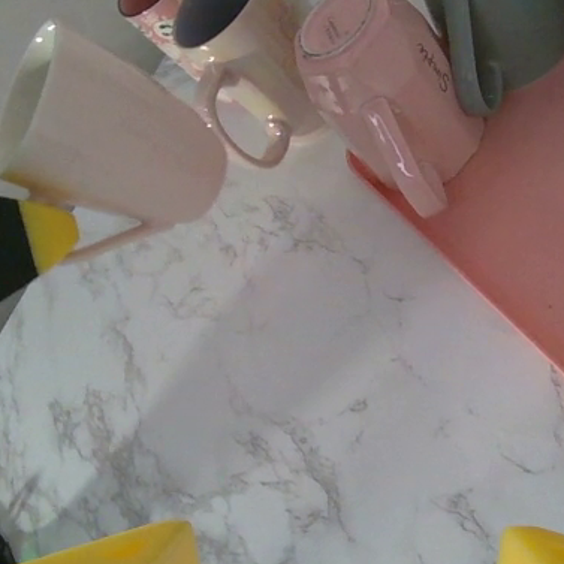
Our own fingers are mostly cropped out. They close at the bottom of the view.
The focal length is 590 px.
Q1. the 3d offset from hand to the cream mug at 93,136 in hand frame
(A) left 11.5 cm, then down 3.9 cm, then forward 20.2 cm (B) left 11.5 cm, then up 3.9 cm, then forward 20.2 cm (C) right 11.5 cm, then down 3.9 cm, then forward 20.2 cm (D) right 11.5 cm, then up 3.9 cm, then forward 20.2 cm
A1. B

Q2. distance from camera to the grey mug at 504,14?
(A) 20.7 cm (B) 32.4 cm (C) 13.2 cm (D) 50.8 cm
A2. B

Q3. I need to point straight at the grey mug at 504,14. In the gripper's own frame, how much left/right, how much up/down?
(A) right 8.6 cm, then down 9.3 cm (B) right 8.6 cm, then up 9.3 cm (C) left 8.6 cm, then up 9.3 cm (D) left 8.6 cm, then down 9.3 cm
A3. B

